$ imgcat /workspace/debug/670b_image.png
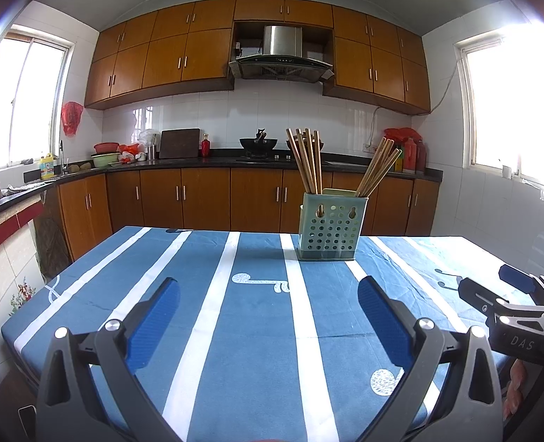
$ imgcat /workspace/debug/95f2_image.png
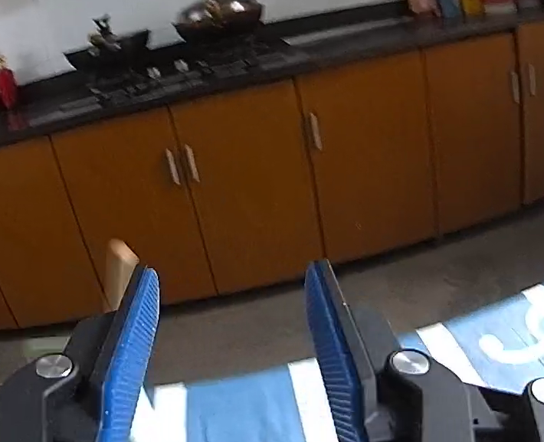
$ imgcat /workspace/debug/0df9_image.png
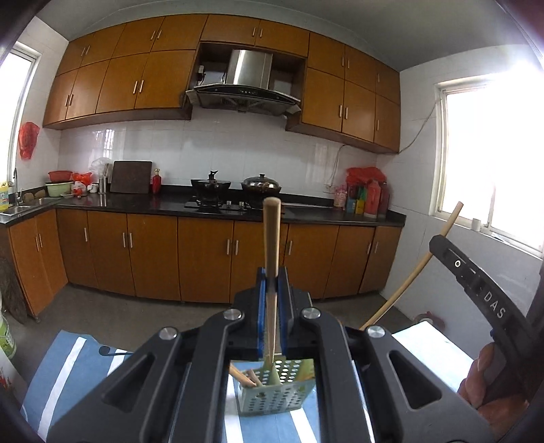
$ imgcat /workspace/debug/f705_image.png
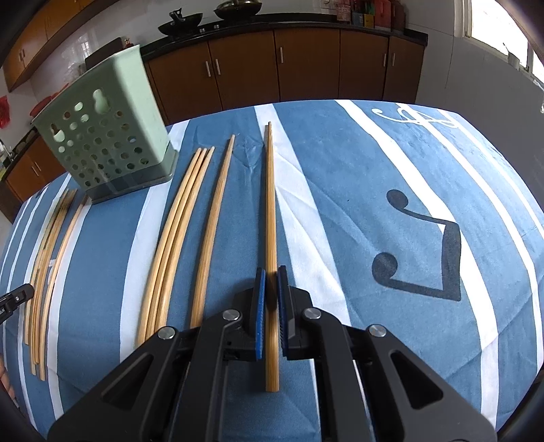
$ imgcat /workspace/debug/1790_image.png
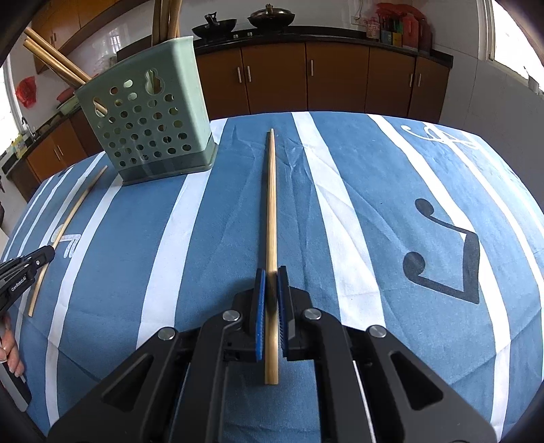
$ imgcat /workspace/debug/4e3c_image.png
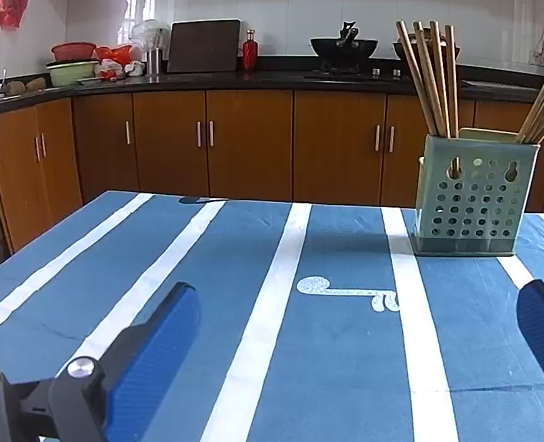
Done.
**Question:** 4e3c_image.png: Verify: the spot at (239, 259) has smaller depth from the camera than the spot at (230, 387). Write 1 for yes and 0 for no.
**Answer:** 0

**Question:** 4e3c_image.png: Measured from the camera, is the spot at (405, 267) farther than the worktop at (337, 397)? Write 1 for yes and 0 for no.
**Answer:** 1

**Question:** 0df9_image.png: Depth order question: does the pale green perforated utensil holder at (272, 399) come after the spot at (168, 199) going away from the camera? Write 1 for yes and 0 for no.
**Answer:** 0

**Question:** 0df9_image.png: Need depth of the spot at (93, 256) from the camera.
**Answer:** approx. 1119 mm

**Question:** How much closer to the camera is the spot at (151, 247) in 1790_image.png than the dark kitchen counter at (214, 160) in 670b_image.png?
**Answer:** 1445 mm

